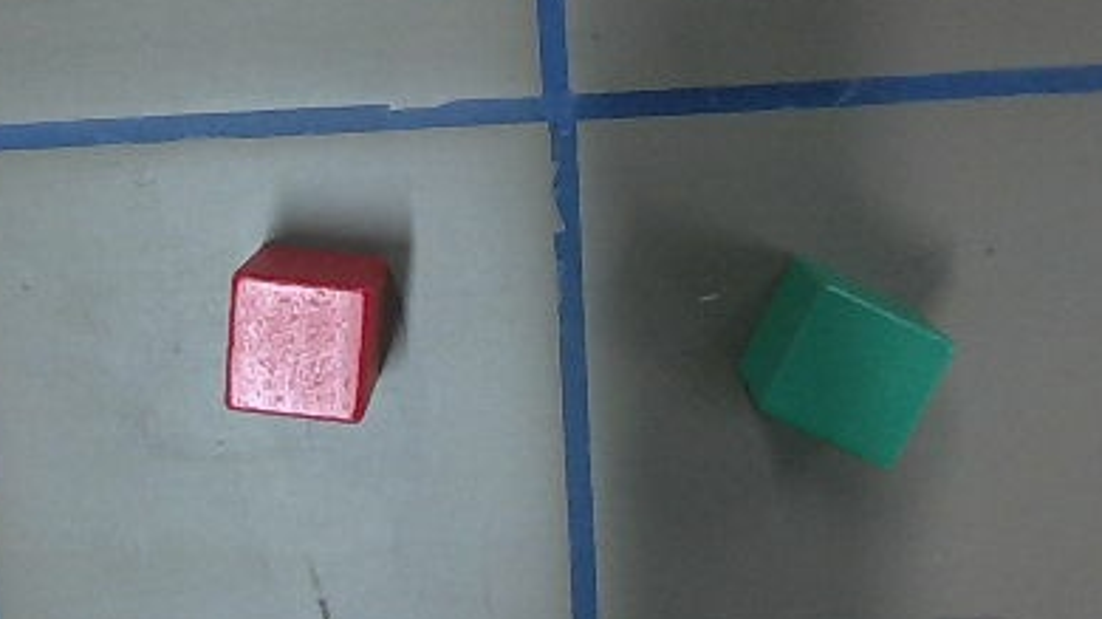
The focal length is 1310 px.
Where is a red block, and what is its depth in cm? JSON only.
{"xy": [306, 323], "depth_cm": 45.1}
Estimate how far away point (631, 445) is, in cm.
50.2
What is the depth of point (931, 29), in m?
0.47
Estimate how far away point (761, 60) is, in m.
0.48
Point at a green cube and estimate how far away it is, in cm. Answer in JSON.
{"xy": [846, 366], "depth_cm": 43.9}
